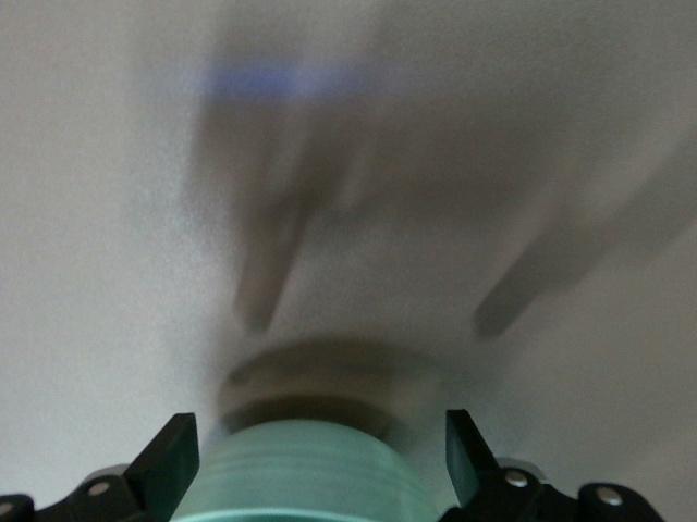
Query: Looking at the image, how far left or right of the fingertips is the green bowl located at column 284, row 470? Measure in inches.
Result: left: 0.5
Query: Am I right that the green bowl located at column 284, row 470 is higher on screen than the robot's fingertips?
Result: no
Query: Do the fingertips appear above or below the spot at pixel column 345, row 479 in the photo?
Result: above
